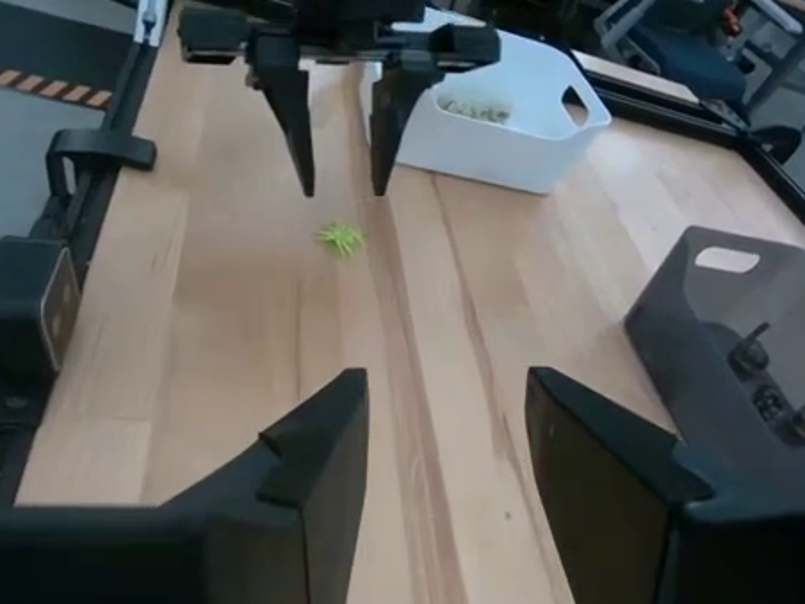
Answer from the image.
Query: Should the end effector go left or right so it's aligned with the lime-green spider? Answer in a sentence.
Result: Aligning the TCP with the lime-green spider requires a shift to the left.
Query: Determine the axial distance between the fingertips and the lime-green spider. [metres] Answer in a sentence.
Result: The approach-axis offset between the TCP and the lime-green spider is 0.289 meters.
